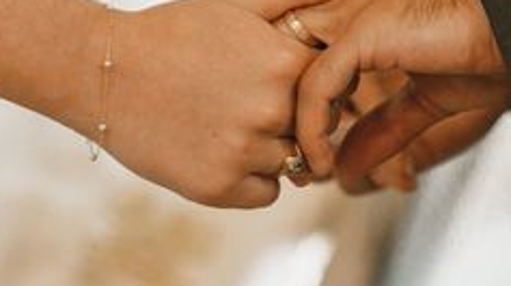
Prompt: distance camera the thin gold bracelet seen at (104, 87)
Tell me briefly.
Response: Around 1.21 m.

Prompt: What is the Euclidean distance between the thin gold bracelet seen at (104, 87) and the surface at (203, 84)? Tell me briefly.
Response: Roughly 0.04 m.

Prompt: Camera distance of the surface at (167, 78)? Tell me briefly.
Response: 1.22 m from the camera.

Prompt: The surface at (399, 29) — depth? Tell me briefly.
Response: The camera is 1.19 m from the surface at (399, 29).

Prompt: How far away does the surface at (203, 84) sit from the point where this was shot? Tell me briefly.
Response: Roughly 1.23 m.

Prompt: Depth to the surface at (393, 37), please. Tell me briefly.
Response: Roughly 1.20 m from the viewpoint.

